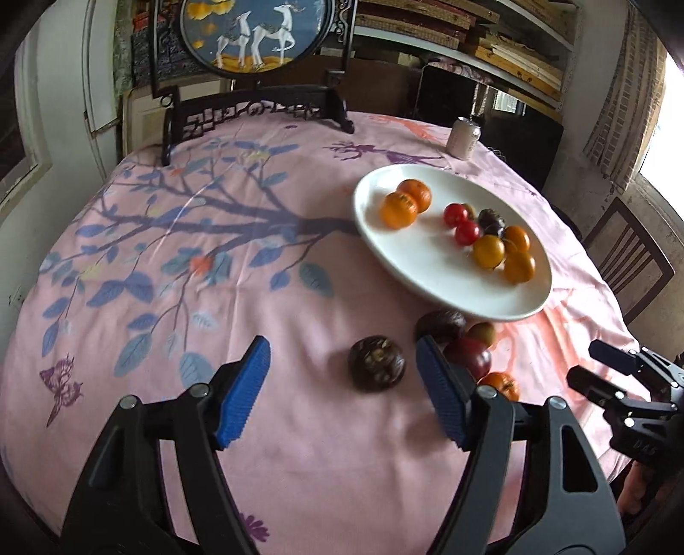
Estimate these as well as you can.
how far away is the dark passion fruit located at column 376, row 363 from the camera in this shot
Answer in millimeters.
It's roughly 164 mm from the lens.
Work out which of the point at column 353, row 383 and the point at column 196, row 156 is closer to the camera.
The point at column 353, row 383 is closer to the camera.
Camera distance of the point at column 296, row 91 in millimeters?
Somewhere near 442 mm.
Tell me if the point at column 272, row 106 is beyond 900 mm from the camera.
no
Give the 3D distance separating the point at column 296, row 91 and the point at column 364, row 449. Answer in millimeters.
About 581 mm, straight-line.
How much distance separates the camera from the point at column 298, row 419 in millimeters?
The depth is 150 mm.
